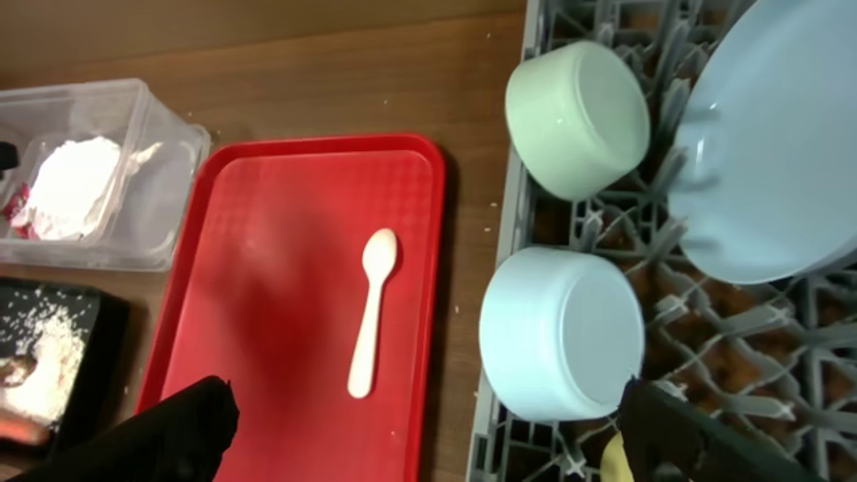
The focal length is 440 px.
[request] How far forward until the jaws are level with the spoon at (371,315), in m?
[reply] 0.27 meters
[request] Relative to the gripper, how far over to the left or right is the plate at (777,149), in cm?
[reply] 22 centimeters to the right
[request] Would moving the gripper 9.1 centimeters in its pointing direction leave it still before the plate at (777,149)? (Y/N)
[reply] Y
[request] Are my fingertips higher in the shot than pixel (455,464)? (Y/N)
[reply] Y
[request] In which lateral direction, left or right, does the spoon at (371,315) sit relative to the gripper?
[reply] left
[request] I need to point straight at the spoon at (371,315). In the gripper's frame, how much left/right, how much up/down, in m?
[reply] 0.05 meters to the left; 0.16 meters down
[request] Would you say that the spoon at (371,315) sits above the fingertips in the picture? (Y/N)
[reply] Y
